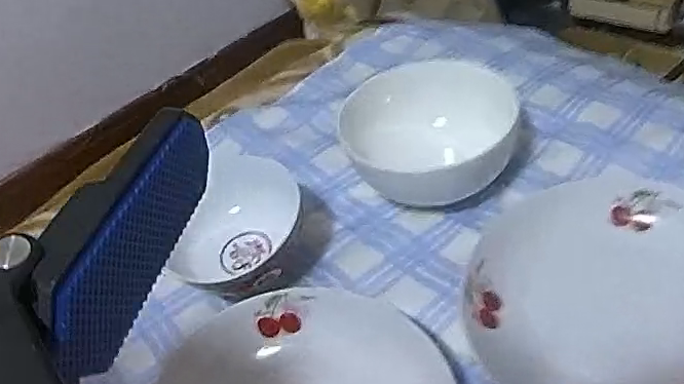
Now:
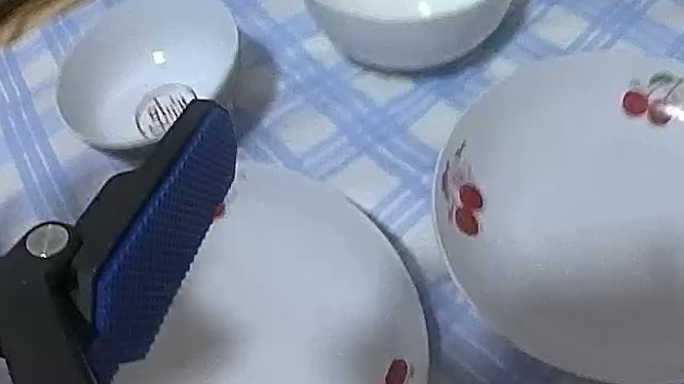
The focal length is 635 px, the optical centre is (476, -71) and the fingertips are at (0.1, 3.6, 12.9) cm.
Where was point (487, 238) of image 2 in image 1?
[504, 330]
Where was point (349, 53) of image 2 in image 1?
[389, 197]
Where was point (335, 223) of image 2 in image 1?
[385, 326]
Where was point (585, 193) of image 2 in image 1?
[582, 289]
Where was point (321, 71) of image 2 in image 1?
[368, 212]
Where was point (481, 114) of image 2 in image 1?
[496, 236]
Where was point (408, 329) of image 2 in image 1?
out of view
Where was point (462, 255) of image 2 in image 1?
[486, 344]
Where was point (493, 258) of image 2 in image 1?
[510, 344]
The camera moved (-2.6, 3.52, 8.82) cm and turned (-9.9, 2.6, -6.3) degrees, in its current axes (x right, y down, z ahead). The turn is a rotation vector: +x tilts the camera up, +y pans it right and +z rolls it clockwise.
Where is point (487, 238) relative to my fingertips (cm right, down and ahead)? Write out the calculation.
Same point in image 1: (504, 330)
Lens distortion: too large to triangulate
Depth: about 26.3 cm
Right of the camera: about 0.5 cm
Down from the camera: about 14.0 cm
Offset = (right, down, depth) - fingertips = (0.5, 14.0, 26.3) - (0.1, 3.6, 12.9) = (0.4, 10.4, 13.4) cm
Between the fingers? no
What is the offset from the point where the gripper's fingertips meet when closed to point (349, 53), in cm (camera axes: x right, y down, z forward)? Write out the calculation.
Same point in image 1: (389, 197)
Lens distortion: too large to triangulate
Depth: about 35.9 cm
Right of the camera: about -7.4 cm
Down from the camera: about 7.2 cm
Offset = (right, down, depth) - fingertips = (-7.4, 7.2, 35.9) - (0.1, 3.6, 12.9) = (-7.5, 3.6, 23.0) cm
Between the fingers? no
